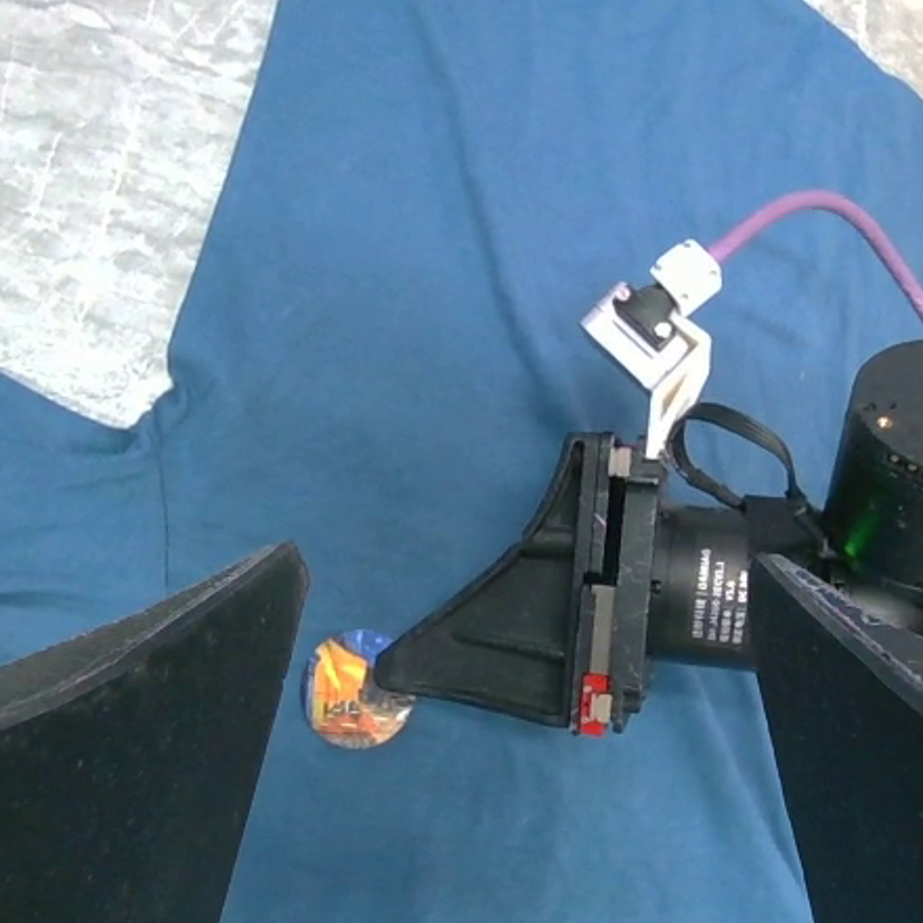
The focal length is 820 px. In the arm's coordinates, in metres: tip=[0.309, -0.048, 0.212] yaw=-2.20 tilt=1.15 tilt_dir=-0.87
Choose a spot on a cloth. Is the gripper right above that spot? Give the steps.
Cloth: pixel (481, 141)
Going straight down, the gripper lands at: (306, 606)
Error right in the image ≈ 0.059 m
Error up in the image ≈ 0.214 m
Image right, in the arm's axes = (cos(yaw), sin(yaw)) = (cos(-2.20), sin(-2.20)) = (-0.589, -0.808)
Image up, in the arm's axes = (-sin(yaw), cos(yaw)) = (0.808, -0.589)
Move = error right × image right + error up × image up = 0.059 × (-0.589, -0.808) + 0.214 × (0.808, -0.589) = (0.138, -0.174) m
Target = tip + move = (0.309, -0.048) + (0.138, -0.174) = (0.447, -0.222) m
Distance to move = √(0.138² + (-0.174)²) = 0.222 m
Lined up (within 0.02 m)? 0.222 ≥ 0.02, so no
